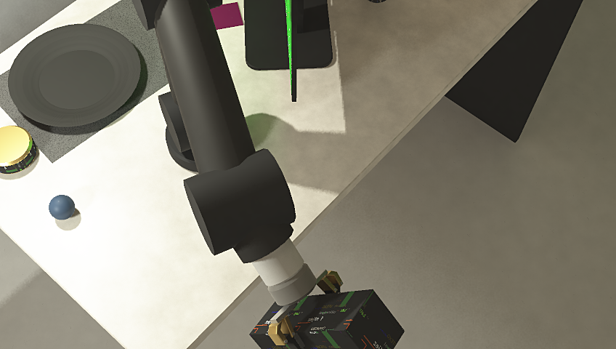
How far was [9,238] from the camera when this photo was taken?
2.284 meters

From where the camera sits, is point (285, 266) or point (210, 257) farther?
point (210, 257)

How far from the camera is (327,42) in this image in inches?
58.76

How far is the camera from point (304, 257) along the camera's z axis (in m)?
2.272

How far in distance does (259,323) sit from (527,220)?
4.822ft

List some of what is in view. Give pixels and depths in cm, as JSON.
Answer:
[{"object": "ball", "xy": [62, 207], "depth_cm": 126.2}, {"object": "tile", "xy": [227, 16], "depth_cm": 153.3}]

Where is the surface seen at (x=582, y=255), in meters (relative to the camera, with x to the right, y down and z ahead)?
(0.829, 0.244, 2.292)

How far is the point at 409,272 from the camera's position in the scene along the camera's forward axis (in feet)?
7.392

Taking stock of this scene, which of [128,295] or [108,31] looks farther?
[108,31]

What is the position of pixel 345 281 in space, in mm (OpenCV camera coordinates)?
(110, 313, 2235)

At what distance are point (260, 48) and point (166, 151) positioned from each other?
0.285 m

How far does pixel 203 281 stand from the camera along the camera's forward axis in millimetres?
1241

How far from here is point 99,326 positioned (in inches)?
84.68

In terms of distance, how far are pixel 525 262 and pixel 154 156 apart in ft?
4.383

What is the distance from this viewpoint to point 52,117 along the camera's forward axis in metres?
1.384

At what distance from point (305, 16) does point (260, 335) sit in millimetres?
718

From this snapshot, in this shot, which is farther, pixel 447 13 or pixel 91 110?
pixel 447 13

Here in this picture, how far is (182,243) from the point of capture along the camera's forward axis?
127.6 centimetres
